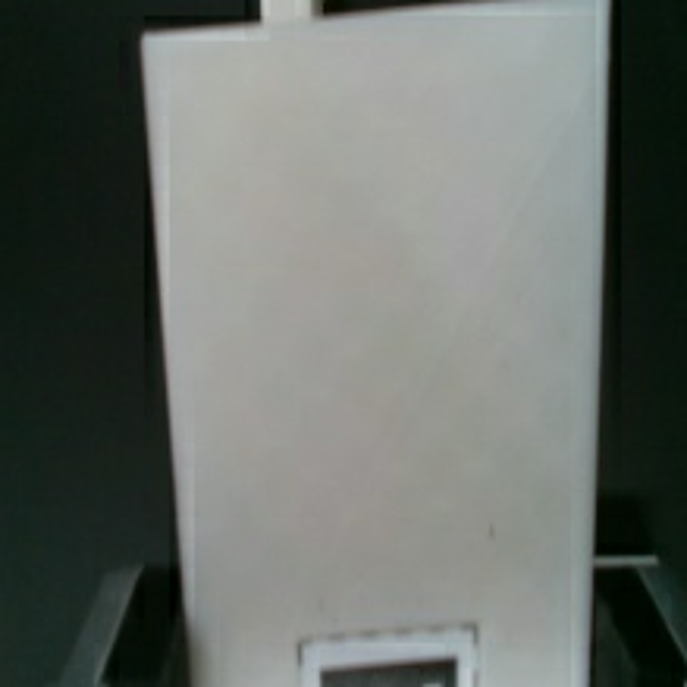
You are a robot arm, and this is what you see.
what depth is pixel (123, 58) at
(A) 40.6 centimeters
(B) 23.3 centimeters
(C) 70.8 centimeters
B

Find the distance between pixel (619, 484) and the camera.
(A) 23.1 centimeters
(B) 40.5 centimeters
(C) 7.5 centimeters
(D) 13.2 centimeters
A

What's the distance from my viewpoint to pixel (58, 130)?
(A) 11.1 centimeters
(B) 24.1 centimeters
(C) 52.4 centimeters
B

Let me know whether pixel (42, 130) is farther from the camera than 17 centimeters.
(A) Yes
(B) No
A

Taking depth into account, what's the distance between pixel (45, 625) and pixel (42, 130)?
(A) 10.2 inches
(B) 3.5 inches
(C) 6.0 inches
C

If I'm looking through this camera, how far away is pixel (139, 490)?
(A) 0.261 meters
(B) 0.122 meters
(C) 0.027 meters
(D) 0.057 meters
A

